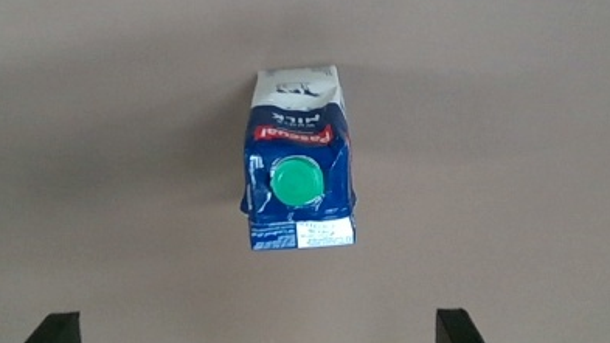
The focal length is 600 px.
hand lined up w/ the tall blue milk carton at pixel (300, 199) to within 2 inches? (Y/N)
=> Y
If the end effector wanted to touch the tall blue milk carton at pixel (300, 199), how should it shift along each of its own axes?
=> right 0.6 inches, down 1.2 inches, forward 8.9 inches
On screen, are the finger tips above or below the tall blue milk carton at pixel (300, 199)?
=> below
